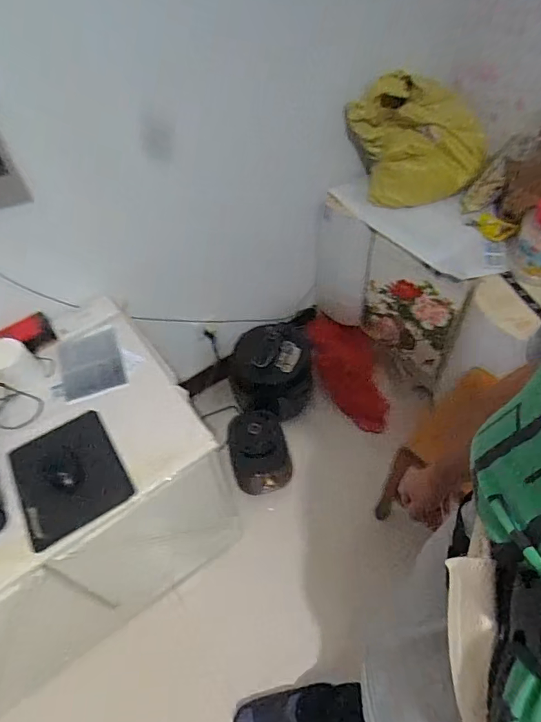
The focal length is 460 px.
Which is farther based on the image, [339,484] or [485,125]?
[339,484]

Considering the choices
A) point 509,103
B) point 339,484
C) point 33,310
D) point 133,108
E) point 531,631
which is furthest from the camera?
point 339,484

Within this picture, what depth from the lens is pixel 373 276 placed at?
1.47 meters

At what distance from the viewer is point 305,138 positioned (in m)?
1.21

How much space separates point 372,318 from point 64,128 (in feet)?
3.53

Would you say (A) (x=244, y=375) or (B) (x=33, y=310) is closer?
(B) (x=33, y=310)

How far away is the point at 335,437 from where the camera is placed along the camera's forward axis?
1.63 m

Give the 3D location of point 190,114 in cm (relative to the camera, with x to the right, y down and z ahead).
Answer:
(-17.5, -53.8, 100.1)

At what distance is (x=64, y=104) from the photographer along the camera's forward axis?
2.712 ft

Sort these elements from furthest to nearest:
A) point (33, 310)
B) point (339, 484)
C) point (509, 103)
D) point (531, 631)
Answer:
point (339, 484) → point (509, 103) → point (33, 310) → point (531, 631)

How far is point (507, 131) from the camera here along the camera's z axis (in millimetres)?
1360

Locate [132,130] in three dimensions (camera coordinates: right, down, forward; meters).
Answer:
(-0.304, -0.505, 1.006)

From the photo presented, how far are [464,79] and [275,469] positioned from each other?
4.041 ft

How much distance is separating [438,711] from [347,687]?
2.617ft

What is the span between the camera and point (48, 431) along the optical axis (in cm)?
99.8

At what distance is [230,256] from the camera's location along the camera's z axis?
1.53m

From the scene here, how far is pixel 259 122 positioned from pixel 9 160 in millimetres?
548

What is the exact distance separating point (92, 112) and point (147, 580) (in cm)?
113.6

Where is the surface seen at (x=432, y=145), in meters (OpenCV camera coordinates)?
(0.442, -0.588, 1.252)

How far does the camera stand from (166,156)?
1.12m

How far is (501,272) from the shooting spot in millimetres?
1151

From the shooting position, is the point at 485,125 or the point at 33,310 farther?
the point at 485,125

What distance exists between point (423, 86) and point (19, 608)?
1637 mm
